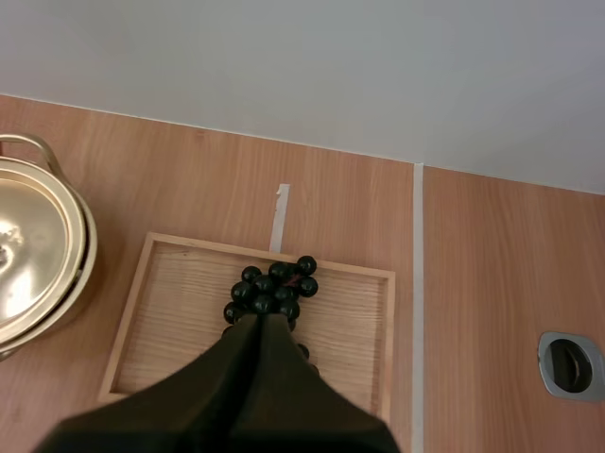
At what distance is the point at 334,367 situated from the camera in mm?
364

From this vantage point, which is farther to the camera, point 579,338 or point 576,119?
point 579,338

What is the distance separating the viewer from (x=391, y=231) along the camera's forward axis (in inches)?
16.98

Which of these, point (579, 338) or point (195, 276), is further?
point (579, 338)

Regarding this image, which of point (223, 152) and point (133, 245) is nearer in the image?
point (133, 245)

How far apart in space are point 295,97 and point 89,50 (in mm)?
205

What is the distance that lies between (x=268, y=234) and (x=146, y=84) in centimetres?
20.8

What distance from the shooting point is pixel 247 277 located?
1.162ft

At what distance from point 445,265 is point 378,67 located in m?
0.232

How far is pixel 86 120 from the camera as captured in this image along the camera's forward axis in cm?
43.7

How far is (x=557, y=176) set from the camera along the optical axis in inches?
18.02

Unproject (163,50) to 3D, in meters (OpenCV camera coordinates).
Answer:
(-0.133, -0.170, 0.342)

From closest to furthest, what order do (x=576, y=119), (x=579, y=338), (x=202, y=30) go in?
(x=202, y=30) → (x=576, y=119) → (x=579, y=338)

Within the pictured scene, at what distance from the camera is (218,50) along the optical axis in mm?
333

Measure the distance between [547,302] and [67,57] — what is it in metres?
0.585

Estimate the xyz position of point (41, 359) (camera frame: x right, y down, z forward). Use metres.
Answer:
(-0.251, 0.123, 0.345)

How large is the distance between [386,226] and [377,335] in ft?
0.420

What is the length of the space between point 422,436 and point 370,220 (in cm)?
23.2

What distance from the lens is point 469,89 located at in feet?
1.122

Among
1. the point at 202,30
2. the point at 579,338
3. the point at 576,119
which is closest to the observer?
the point at 202,30

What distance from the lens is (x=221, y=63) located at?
350mm

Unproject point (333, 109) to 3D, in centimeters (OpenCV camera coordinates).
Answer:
(3.0, -13.0, 39.4)

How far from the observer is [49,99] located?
1.427 feet
